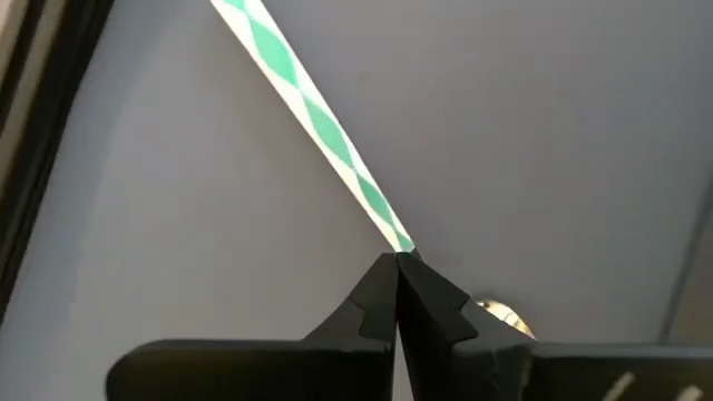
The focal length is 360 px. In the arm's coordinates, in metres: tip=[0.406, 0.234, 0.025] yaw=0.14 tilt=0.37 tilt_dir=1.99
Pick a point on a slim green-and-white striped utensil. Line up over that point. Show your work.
Slim green-and-white striped utensil: pixel (324, 128)
Where the gripper would land: (394, 257)
Error right in the image ~ -0.023 m
Error up in the image ~ 0.045 m
Image right, in the arm's axes = (cos(yaw), sin(yaw)) = (cos(0.14), sin(0.14)) = (0.990, 0.140)
Image up, in the arm's axes = (-sin(yaw), cos(yaw)) = (-0.140, 0.990)
Move = error right * image right + error up * image up = -0.023 * (0.990, 0.140) + 0.045 * (-0.140, 0.990) = (-0.029, 0.041) m
Target = tip + move = (0.406, 0.234) + (-0.029, 0.041) = (0.377, 0.275) m
Length of the move = sqrt((-0.029)**2 + 0.041**2) = 0.050 m
Lined up before moving (within 0.02 m)? 0.050 >= 0.02, so no
